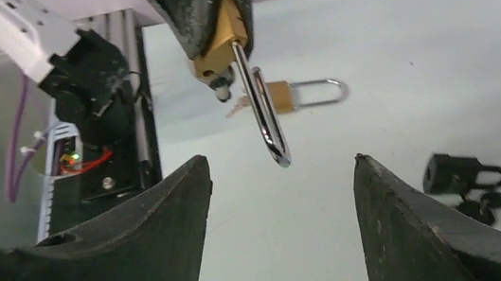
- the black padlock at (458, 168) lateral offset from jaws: 18.6 centimetres right
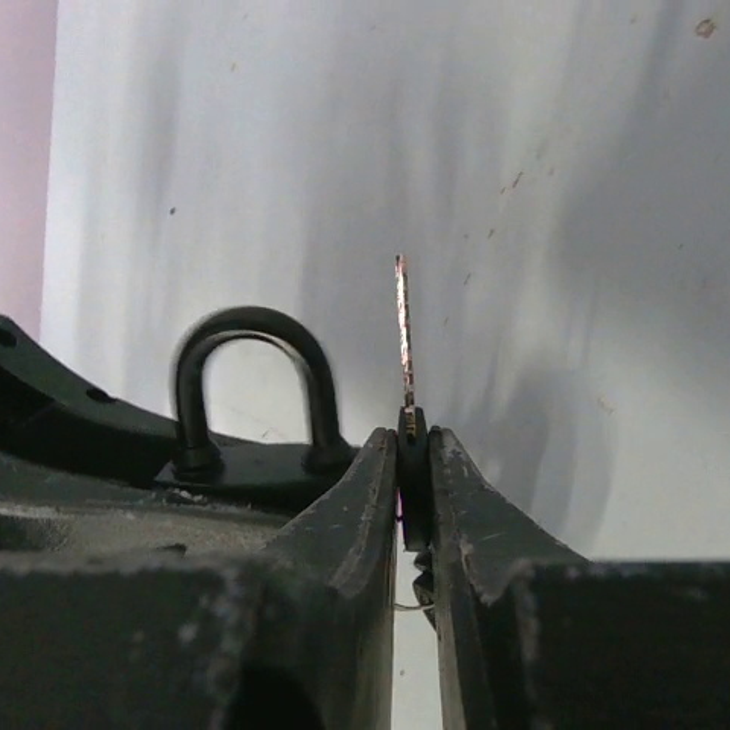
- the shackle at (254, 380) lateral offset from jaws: 7.0 centimetres left
